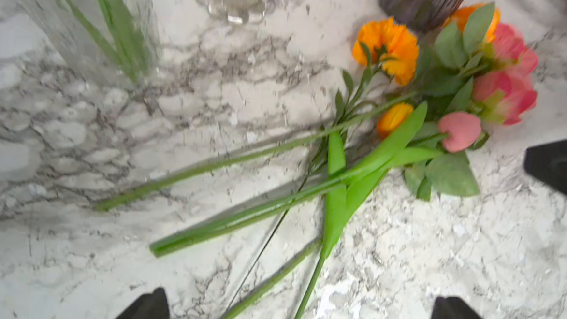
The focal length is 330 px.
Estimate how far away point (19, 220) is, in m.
0.25
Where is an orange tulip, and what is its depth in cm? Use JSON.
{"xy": [394, 117], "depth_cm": 33.9}
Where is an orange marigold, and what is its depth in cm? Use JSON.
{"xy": [391, 49], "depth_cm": 35.1}
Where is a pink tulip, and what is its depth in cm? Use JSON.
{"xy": [461, 129], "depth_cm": 32.9}
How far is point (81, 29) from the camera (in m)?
0.22
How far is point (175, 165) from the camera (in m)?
0.29
